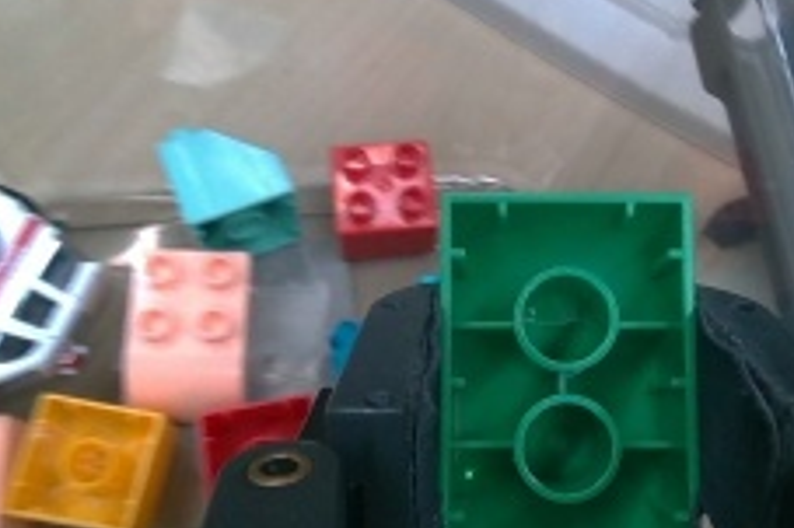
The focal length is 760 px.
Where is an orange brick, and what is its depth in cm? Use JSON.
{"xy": [85, 463], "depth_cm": 20.0}
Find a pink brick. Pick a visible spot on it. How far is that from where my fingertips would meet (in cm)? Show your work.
Where the fingertips would meet: pixel (560, 362), depth ≈ 11.4 cm
Pink brick: pixel (187, 326), depth ≈ 21.4 cm
Forward = object depth − fingertip depth = 21.4 − 11.4 = 10.0 cm
Right of the fingertips ≈ -9.7 cm
Down from the fingertips ≈ -0.3 cm
Distance = √(forward² + right² + down²) = √(10.0² + (-9.7)² + (-0.3)²) = 13.9 cm
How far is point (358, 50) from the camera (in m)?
0.283
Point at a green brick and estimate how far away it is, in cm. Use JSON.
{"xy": [568, 382], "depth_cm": 10.0}
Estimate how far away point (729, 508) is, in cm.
8.8
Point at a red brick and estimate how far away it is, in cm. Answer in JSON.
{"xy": [379, 197], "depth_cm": 23.8}
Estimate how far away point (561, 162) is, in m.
0.282
